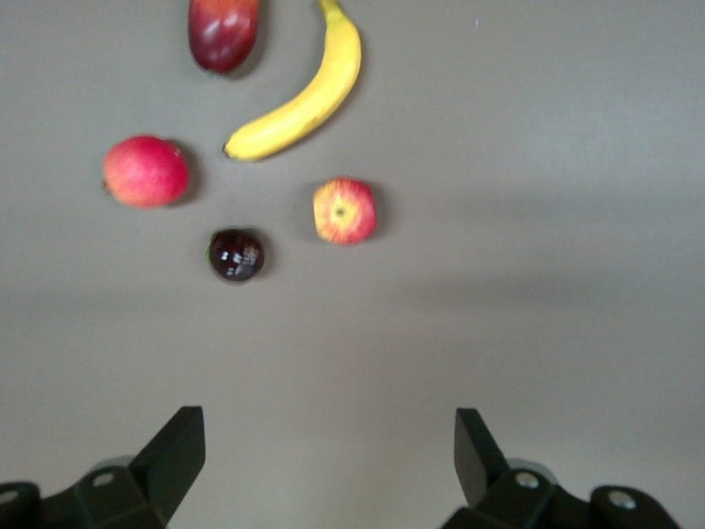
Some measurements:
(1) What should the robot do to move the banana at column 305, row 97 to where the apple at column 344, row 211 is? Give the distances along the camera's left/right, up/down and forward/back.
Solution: 39 mm to the right, then 114 mm down, then 2 mm back.
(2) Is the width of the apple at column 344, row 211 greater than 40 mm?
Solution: Yes.
